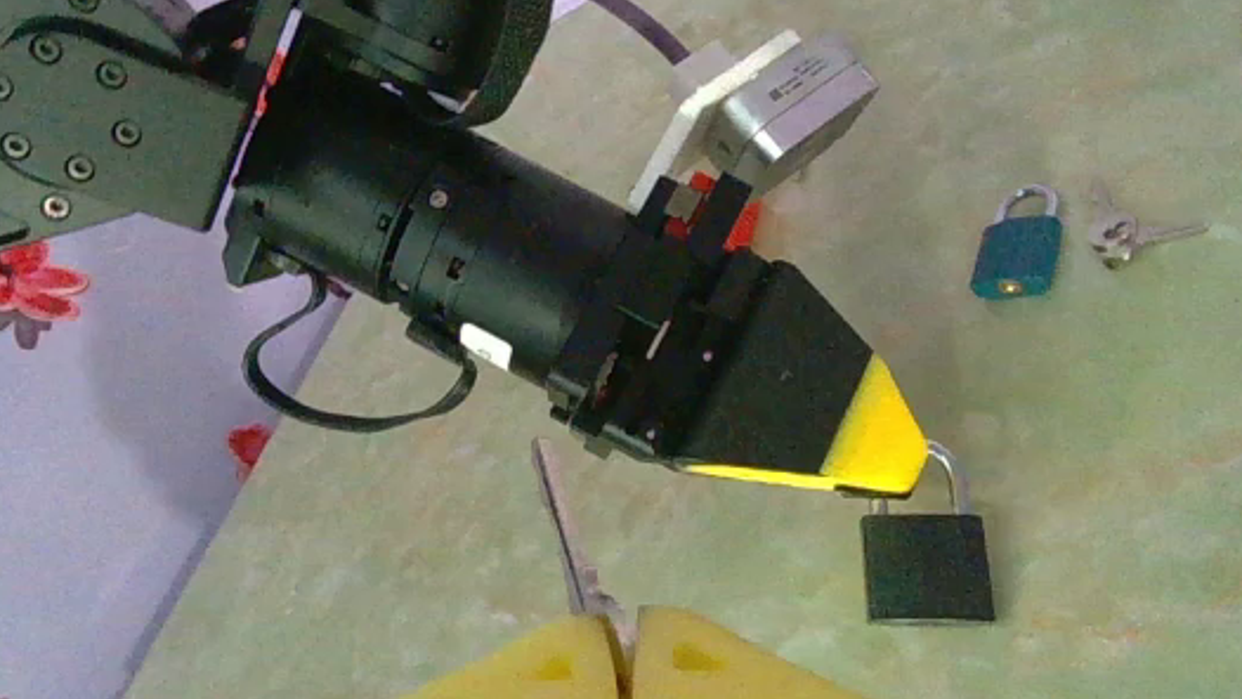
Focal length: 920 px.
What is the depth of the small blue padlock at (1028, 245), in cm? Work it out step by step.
Physical size ~ 2.4 cm
Edges: (985, 233), (1058, 254)
Size in pixels = sqrt((1058 - 985)**2 + (254 - 233)**2) = 76 px
Depth = focal length * physical size / size in pixels = 920 * 2.4 / 76 = 29.1 cm
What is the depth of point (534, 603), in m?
0.379
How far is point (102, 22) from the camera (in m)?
0.205
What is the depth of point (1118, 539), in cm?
23.0
